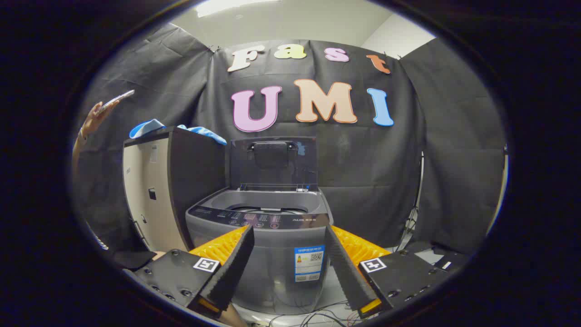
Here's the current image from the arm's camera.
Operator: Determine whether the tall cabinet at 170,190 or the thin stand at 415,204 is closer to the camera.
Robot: the tall cabinet
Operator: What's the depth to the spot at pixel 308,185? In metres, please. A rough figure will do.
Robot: 0.56m
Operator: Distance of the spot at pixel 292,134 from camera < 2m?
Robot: yes
